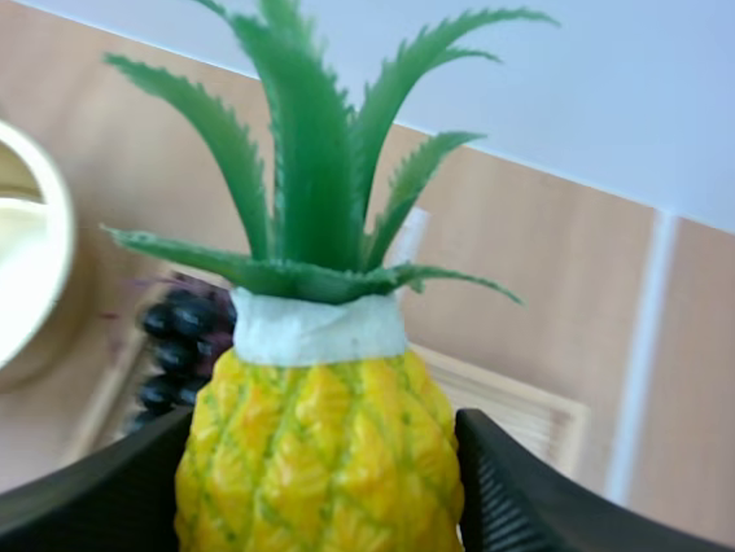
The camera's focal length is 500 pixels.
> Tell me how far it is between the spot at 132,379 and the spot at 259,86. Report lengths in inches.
~8.5 inches
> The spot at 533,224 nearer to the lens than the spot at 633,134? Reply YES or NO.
NO.
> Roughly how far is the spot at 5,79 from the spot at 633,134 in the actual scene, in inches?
About 16.6 inches, straight-line.
